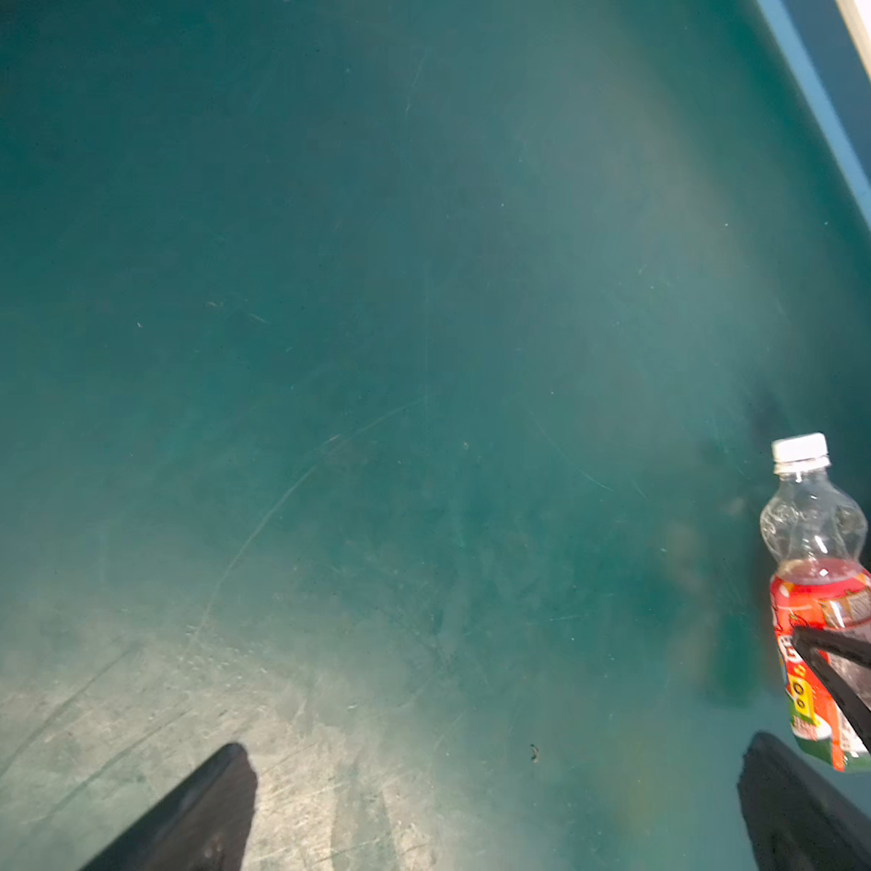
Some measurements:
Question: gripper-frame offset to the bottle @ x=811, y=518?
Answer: 21.6 cm right; 8.9 cm down; 21.5 cm forward.

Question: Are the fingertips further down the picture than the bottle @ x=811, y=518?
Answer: Yep.

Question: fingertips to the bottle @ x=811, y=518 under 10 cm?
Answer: Nope.

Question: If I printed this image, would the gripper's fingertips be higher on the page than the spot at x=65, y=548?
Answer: Nope.

